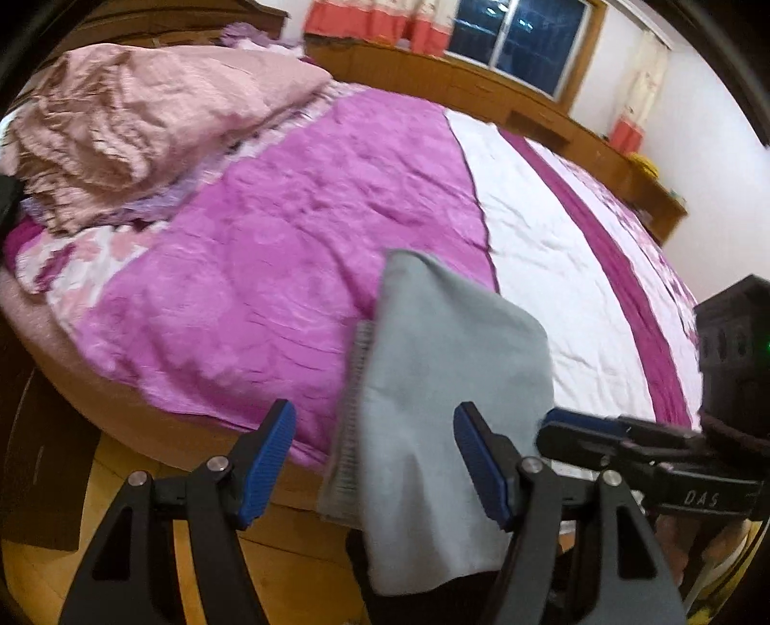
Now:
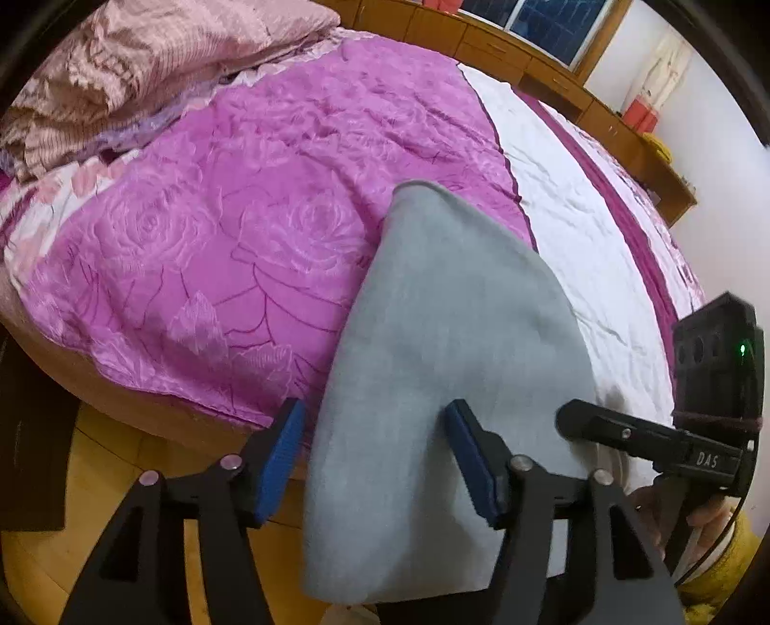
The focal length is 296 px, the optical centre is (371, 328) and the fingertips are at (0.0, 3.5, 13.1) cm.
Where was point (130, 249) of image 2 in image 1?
[171, 311]
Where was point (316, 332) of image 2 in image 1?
[312, 372]
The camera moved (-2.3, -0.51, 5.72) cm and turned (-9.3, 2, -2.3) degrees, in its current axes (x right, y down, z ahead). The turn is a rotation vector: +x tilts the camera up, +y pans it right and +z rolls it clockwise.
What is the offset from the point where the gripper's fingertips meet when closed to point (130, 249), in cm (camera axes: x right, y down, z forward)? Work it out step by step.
Same point in image 1: (171, 311)
Lens distortion: too large to triangulate
Depth ≈ 12.0 cm
Right of the camera ≈ -13.5 cm
Down from the camera ≈ -4.4 cm
Offset = (right, down, depth) − fingertips = (-13.5, -4.4, 12.0) − (0.0, 3.5, 13.1) = (-13.5, -7.9, -1.1) cm
Is that point where the fingertips would close? no
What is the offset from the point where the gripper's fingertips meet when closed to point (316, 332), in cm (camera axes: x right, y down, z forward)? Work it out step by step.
Same point in image 1: (312, 372)
Lens distortion: too large to triangulate
Depth ≈ 13.2 cm
Right of the camera = (x − centre x) × depth / focal length = (316 − 371) × 13.2 / 296 = -2.5 cm
Down from the camera = (y − centre y) × depth / focal length = (332 − 328) × 13.2 / 296 = 0.2 cm
Offset = (right, down, depth) − fingertips = (-2.5, 0.2, 13.2) − (0.0, 3.5, 13.1) = (-2.5, -3.3, 0.1) cm
Is that point where the fingertips would close? no
